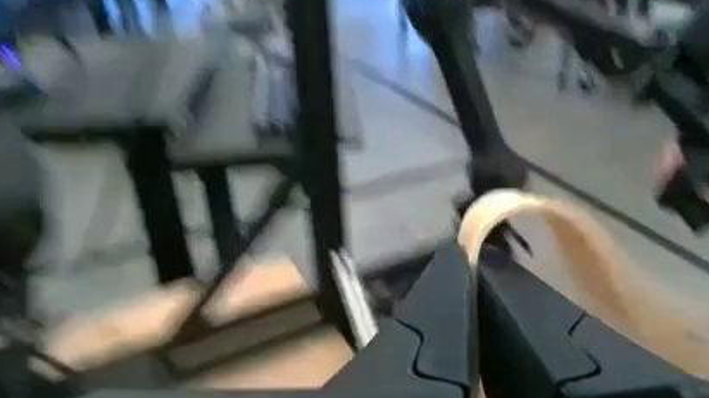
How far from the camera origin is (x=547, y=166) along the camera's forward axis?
288.2 centimetres

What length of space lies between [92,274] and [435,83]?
2.794m

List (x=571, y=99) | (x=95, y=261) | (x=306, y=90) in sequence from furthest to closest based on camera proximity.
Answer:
(x=571, y=99) → (x=95, y=261) → (x=306, y=90)

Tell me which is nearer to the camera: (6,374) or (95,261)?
(6,374)

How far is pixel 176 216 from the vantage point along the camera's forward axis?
1101mm

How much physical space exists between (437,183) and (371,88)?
1.524m

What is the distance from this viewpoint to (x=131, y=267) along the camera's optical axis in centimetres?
223.7

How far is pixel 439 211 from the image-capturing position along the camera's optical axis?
2.612 m

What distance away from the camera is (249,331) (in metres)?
0.699

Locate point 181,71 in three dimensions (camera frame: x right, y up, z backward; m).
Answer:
(-0.371, 0.279, -1.240)

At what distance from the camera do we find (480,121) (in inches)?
27.55

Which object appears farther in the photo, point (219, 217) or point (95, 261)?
point (95, 261)

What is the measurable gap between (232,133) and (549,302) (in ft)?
3.500

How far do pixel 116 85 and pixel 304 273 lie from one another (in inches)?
24.16

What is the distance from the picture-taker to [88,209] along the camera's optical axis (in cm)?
265.0

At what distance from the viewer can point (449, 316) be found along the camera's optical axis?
7.5cm

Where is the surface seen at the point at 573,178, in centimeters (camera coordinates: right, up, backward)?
(111.8, 10.5, -275.0)
